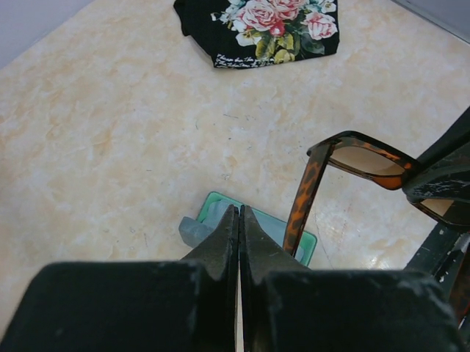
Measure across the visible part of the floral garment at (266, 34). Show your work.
Real size ≈ 26.4 cm
Endpoints: (185, 34), (338, 34)
Size in the image = 338 - 185 = 153 px
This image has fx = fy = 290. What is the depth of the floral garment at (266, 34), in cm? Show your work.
Distance = focal length * real size / size in the image = 290 * 26.4 / 153 = 50.0 cm
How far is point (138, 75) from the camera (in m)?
0.488
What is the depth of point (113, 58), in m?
0.501
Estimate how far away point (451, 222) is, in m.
0.206
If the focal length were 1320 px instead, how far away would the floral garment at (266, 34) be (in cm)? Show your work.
Distance = focal length * real size / size in the image = 1320 * 26.4 / 153 = 227.8 cm
